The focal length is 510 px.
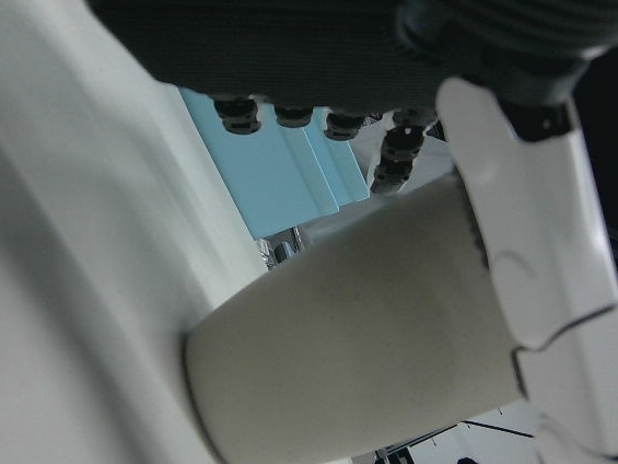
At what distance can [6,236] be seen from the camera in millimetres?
99

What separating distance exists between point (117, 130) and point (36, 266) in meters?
0.12

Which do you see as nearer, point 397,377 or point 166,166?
point 397,377

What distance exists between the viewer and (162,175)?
0.804ft

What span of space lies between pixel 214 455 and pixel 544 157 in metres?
0.13

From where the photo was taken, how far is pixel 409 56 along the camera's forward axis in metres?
0.08

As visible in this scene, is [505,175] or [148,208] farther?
[148,208]

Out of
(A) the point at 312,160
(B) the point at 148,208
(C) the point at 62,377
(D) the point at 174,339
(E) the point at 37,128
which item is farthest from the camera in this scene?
(A) the point at 312,160

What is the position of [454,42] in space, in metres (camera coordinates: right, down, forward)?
(0.021, -0.028, 0.074)

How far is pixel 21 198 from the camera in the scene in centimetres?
11.0

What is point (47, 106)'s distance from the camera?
0.15 metres

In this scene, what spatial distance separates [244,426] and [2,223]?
0.09 meters

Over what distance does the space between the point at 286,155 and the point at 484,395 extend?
0.35 metres

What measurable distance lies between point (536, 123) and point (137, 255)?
130 mm

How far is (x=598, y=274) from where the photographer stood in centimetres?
7.7

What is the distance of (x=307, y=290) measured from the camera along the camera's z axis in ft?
0.49

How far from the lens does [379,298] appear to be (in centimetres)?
14.2

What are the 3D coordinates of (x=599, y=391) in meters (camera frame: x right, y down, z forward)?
(0.045, 0.024, 0.079)

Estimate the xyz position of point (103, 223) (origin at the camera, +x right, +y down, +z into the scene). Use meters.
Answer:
(-0.061, -0.002, 0.149)

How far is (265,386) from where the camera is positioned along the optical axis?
14.6 cm

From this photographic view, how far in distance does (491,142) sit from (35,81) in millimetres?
132

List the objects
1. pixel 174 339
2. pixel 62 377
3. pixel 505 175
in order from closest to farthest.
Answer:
pixel 505 175 → pixel 62 377 → pixel 174 339

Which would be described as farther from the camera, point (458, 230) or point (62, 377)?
point (458, 230)
